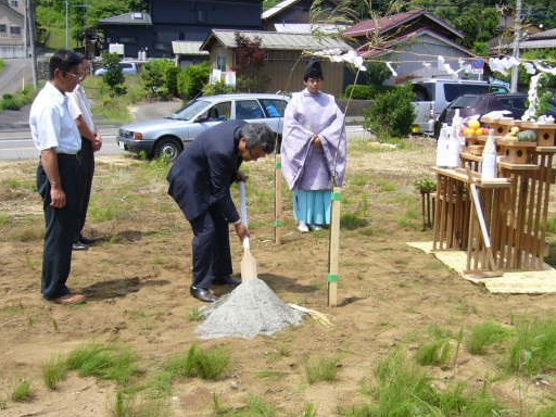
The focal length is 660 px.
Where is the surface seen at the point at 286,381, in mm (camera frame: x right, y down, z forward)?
(45, 957, 3662)

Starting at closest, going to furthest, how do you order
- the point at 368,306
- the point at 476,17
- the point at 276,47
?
the point at 368,306
the point at 276,47
the point at 476,17

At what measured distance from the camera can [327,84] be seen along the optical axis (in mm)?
31065

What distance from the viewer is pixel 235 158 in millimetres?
4851

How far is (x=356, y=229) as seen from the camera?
7.56 meters

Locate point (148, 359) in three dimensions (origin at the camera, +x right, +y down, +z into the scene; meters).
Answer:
(-0.77, 0.90, 3.92)

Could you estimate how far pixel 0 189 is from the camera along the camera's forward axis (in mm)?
9438

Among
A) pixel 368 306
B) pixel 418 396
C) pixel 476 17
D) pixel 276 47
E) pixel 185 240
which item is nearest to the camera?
pixel 418 396

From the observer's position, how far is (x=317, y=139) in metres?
7.46

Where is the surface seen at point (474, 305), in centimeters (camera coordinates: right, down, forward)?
(150, 74, 507)

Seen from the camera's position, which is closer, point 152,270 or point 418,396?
point 418,396

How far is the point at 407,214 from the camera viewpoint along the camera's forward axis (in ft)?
26.7

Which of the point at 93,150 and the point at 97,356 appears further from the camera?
the point at 93,150

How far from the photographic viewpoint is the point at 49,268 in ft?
16.0

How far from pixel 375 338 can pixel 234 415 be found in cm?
135

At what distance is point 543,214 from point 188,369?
386 centimetres

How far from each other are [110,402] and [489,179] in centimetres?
375

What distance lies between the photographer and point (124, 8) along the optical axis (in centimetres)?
6250

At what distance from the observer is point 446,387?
3.59 metres

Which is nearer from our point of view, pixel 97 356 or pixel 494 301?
pixel 97 356

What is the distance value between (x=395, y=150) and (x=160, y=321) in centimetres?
1111

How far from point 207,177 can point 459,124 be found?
282 centimetres

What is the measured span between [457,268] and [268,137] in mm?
2403
